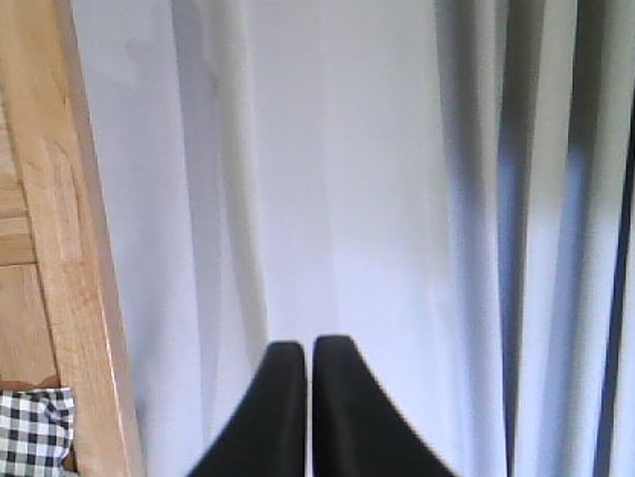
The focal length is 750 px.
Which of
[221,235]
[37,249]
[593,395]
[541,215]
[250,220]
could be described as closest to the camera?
[37,249]

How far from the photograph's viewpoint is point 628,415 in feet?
3.593

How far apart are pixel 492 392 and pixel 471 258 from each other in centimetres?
20.2

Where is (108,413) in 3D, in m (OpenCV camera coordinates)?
(-0.227, 0.191, 0.837)

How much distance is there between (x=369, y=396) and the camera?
9.9 cm

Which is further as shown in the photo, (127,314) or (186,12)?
(127,314)

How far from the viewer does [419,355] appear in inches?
36.79

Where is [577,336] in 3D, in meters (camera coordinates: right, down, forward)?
(0.366, 0.136, 1.082)

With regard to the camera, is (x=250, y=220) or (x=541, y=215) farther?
(x=541, y=215)

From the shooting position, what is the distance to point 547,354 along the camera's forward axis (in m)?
1.075

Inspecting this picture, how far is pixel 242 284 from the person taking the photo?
88.1 cm

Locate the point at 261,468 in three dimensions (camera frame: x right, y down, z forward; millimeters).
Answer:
(-6, 24, 82)

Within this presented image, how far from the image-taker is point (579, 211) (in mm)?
1033

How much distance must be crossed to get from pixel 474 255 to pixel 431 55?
0.296m

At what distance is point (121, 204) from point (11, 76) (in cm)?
23.2

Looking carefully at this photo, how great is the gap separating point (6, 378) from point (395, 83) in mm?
536

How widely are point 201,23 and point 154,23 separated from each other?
0.180 ft

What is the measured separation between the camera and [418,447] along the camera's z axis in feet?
0.290

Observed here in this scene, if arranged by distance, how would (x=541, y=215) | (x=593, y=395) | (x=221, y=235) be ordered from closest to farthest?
(x=221, y=235)
(x=541, y=215)
(x=593, y=395)

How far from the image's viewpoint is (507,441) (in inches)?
44.39

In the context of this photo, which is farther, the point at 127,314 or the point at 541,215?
the point at 541,215

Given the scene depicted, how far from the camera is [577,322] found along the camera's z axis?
1.078m

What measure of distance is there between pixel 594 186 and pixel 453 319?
0.269 meters
